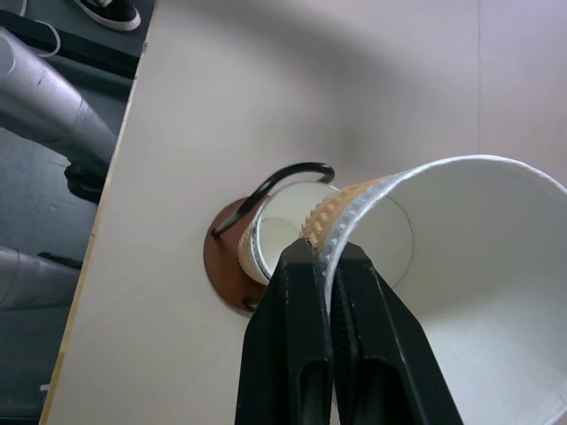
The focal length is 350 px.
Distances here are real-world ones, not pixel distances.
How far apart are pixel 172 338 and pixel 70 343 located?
7.2cm

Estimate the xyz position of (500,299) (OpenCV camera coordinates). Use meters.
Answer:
(0.071, 0.027, 0.114)

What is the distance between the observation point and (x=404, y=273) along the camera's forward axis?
0.146m

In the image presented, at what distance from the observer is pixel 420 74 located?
40.9 centimetres

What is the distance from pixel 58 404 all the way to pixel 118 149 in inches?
7.66

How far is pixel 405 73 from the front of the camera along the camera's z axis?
402 millimetres

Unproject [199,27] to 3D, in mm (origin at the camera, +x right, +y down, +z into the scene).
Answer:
(-77, -180, 326)

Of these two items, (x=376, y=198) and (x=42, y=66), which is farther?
(x=42, y=66)

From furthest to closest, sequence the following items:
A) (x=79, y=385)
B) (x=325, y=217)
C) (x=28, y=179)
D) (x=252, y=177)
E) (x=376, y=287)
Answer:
(x=28, y=179) → (x=252, y=177) → (x=79, y=385) → (x=325, y=217) → (x=376, y=287)

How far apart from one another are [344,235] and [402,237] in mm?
75

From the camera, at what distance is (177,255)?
28.8 centimetres

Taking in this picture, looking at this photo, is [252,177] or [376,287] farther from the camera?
[252,177]

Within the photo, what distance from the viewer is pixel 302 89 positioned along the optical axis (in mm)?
351

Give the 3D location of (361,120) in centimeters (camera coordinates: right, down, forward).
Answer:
(8.5, -10.2, 36.8)

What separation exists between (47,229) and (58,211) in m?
0.055

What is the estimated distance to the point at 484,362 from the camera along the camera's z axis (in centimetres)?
11.0

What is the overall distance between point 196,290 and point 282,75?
22.1 centimetres

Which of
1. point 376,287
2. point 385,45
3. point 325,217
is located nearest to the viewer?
point 376,287

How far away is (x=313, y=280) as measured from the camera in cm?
6.9

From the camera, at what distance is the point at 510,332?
109 mm

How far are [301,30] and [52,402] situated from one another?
39.3 cm

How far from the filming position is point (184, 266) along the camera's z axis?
0.944 feet
